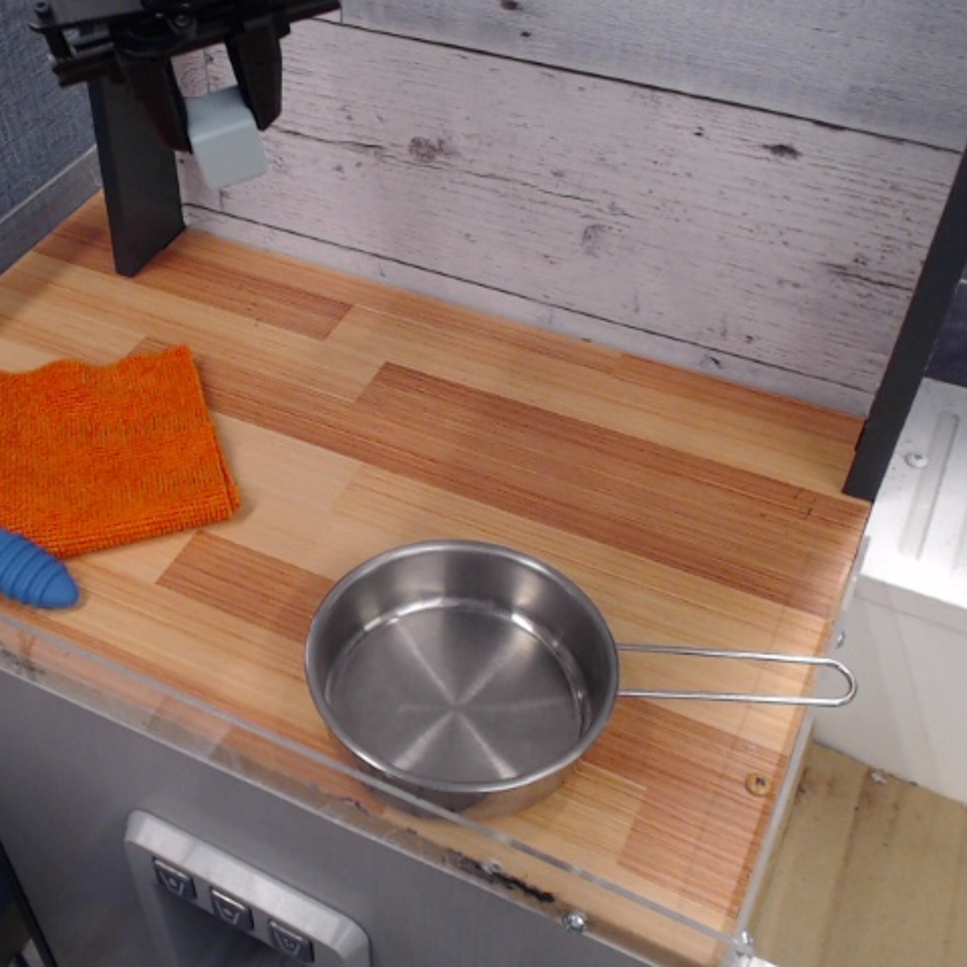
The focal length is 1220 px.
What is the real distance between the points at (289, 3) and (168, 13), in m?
0.045
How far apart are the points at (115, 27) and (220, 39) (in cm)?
3.6
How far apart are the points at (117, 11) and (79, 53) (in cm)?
2.6
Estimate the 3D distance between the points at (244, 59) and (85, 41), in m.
0.056
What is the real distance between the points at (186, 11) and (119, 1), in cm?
2.4
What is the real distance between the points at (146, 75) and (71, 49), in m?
0.027
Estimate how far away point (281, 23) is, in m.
0.430
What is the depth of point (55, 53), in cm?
42.3
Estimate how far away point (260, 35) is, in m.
0.420
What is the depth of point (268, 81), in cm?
44.1
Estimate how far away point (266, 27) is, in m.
0.418
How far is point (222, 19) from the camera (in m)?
0.424
